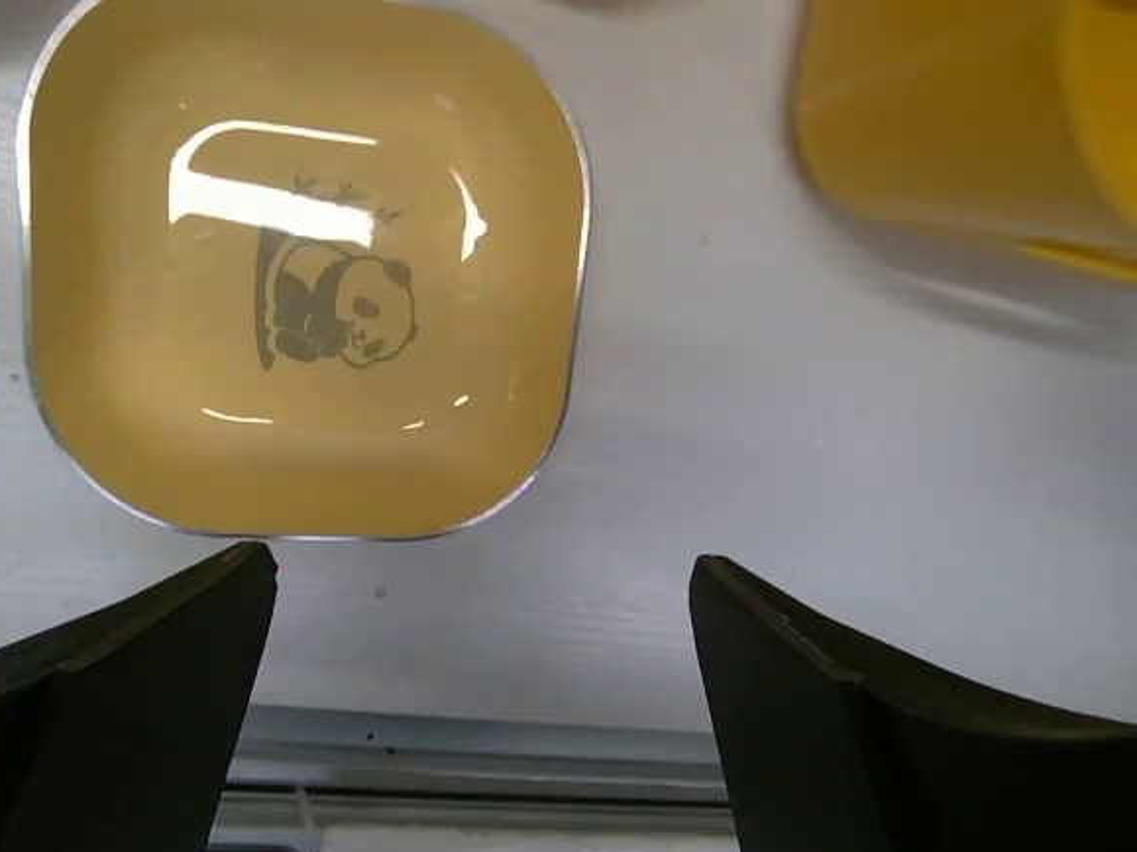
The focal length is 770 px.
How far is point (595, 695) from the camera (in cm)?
29.5
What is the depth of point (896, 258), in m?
0.280
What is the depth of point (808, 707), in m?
0.091
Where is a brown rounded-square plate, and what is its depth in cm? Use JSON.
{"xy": [305, 211], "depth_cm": 22.9}
